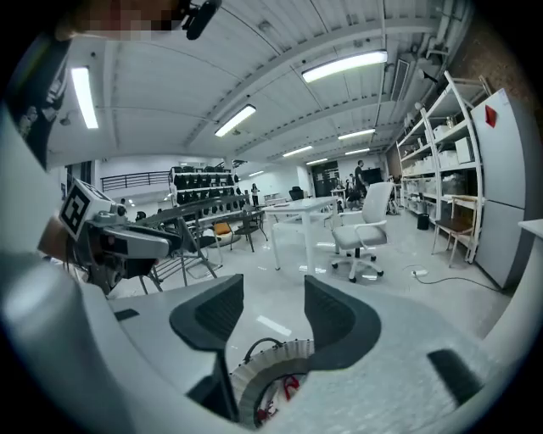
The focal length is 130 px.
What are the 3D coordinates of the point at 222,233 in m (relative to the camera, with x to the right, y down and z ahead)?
(-1.244, 0.523, 2.999)

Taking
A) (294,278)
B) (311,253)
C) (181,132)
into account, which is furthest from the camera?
(181,132)

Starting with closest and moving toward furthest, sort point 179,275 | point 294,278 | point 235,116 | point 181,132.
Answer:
point 294,278 → point 179,275 → point 235,116 → point 181,132

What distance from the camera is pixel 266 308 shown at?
0.949 m

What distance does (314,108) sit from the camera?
255.8 cm

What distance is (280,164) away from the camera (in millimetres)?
4917

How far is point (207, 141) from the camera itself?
332.6 centimetres

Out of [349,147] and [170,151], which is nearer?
[170,151]

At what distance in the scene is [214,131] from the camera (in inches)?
115.30

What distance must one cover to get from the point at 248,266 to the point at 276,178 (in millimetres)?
4000

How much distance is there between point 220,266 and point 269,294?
1.039m

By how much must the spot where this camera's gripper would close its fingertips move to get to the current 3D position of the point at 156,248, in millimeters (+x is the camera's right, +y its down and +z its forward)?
(-144, -6, 22)

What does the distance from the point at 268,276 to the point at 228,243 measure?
67.18 inches

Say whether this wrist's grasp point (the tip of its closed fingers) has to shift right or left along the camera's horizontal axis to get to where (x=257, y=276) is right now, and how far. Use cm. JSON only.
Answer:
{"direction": "left", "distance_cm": 18.5}

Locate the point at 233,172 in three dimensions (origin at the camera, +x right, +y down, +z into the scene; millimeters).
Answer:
(-1354, -1370, 4170)

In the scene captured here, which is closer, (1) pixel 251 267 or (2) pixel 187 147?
(1) pixel 251 267

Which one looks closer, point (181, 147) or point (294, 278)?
point (294, 278)

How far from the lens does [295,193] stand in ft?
13.606

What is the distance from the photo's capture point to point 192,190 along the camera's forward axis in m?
2.938

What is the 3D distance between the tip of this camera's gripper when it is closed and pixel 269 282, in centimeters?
140.0

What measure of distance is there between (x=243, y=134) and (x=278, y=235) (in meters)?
3.130

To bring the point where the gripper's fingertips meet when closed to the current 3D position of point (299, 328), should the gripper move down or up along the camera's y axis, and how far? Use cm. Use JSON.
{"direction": "down", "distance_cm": 76.3}

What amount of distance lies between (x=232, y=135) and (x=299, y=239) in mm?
3460

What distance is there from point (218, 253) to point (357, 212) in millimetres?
2486

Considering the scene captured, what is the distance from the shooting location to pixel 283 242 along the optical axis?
248.8 cm

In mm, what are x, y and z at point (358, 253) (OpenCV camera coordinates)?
(900, 431, 1171)

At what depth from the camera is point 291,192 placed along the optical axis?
419.9 centimetres
